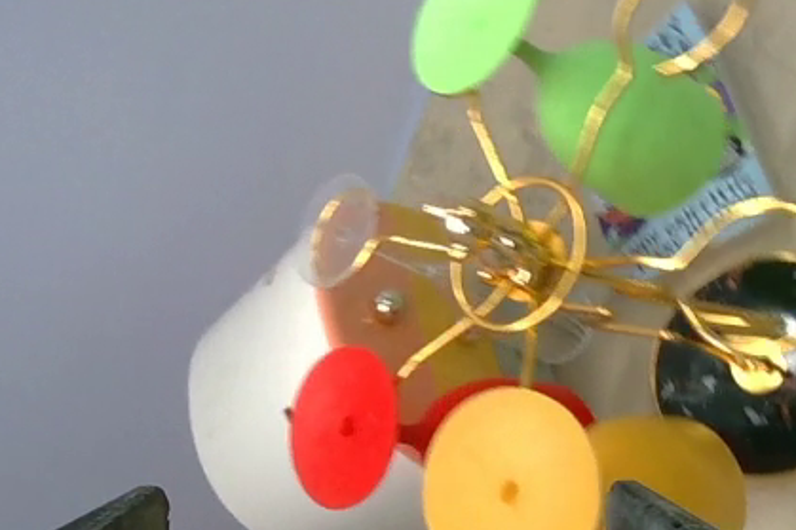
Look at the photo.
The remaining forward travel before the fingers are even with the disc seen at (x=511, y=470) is 7.6 centimeters.
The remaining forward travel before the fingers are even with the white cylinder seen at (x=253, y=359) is 26.3 centimeters.
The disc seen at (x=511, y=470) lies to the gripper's right.
